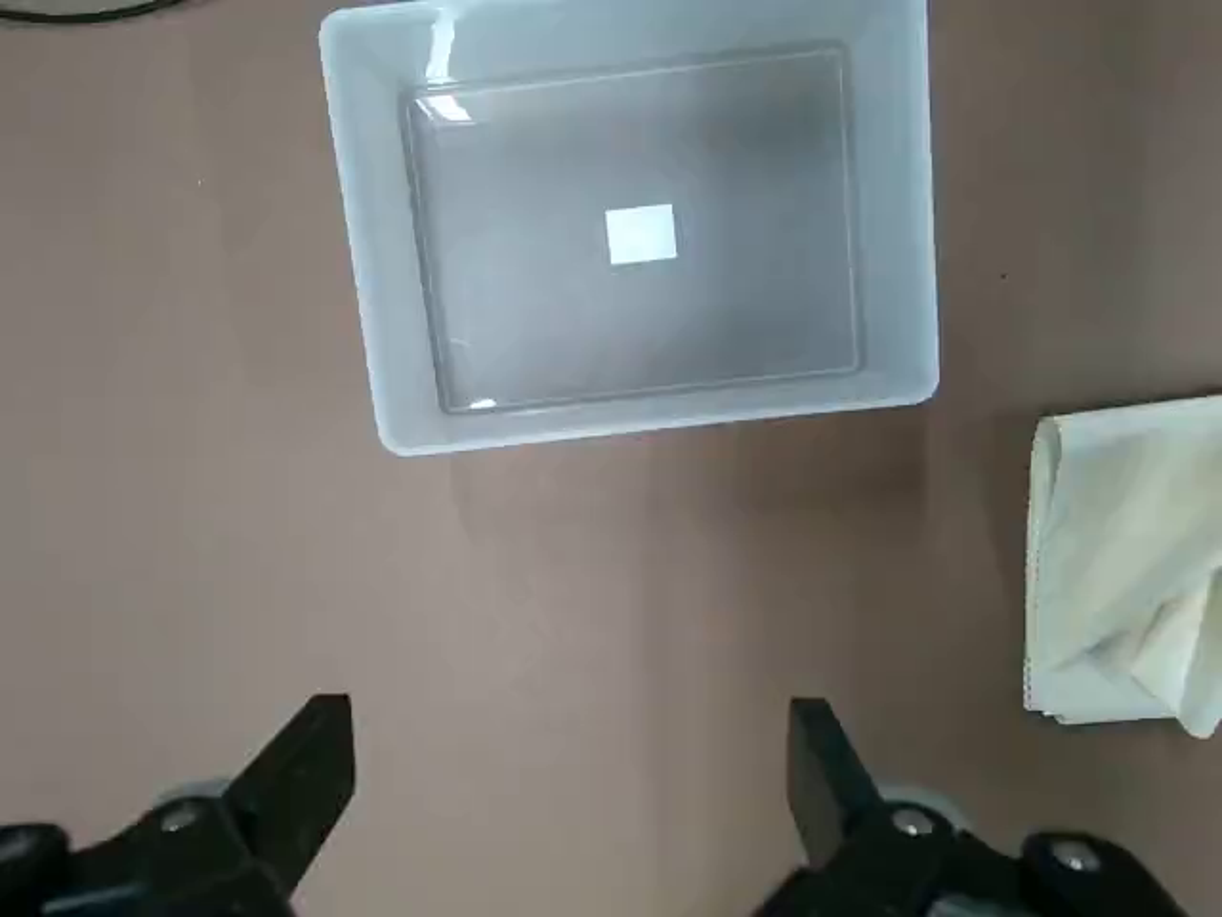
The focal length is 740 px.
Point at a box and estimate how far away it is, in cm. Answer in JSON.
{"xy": [631, 228], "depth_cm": 50.9}
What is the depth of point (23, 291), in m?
0.520
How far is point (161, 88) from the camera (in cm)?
49.7
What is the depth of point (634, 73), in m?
0.490
